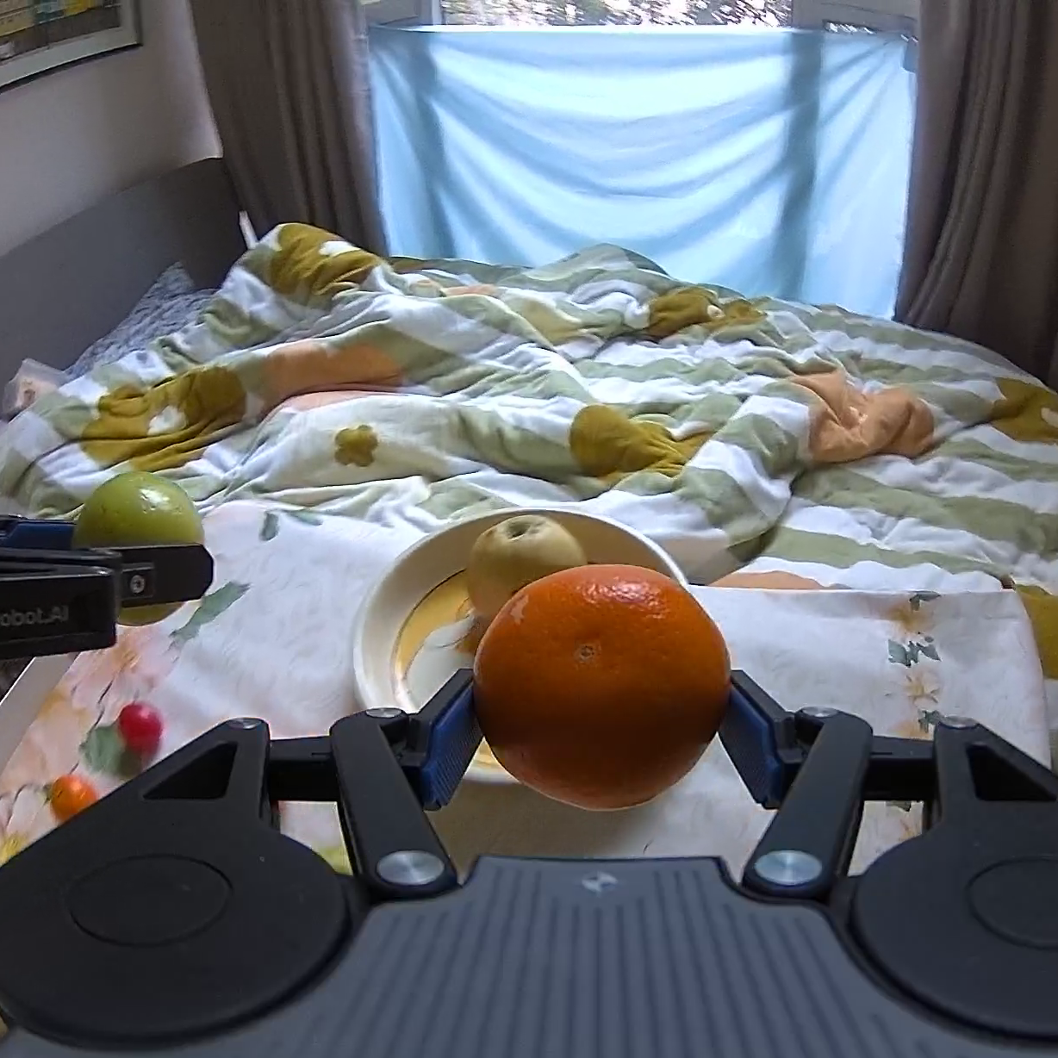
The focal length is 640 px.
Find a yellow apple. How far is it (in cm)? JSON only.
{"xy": [525, 553], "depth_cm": 34.1}
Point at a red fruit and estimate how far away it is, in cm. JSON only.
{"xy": [136, 723], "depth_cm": 29.8}
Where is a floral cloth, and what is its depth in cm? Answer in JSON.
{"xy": [846, 656], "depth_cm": 35.4}
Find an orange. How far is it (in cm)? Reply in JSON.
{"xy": [602, 686], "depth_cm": 11.1}
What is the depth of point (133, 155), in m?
1.030
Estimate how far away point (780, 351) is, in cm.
94.2
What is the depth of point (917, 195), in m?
1.027
